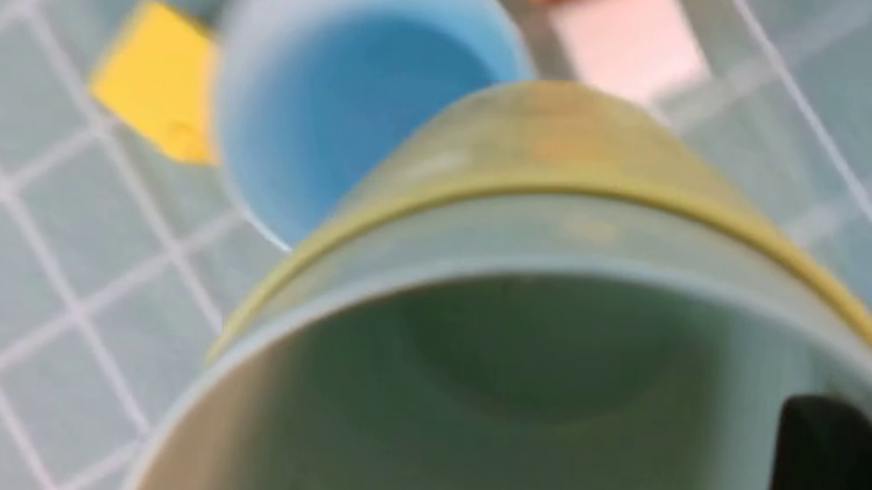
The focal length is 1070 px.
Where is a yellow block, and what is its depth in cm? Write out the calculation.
Position in the image: (155, 75)
Edges: (142, 133), (207, 36)
Span in pixels = sqrt((207 - 142)^2 + (133 - 36)^2) = 117 px
True span ≈ 3.5 cm
Depth = focal length * true span / span in pixels = 1070 * 3.5 / 117 = 32.0 cm
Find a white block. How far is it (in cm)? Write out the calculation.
Position in the image: (624, 32)
Edges: (573, 67), (686, 18)
Span in pixels = sqrt((686 - 573)^2 + (67 - 18)^2) = 123 px
True span ≈ 3.5 cm
Depth = focal length * true span / span in pixels = 1070 * 3.5 / 123 = 30.4 cm
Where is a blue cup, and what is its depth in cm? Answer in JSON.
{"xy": [364, 32], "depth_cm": 31.0}
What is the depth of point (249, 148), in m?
0.26
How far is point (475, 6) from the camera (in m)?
0.29
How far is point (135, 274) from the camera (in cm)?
35.7
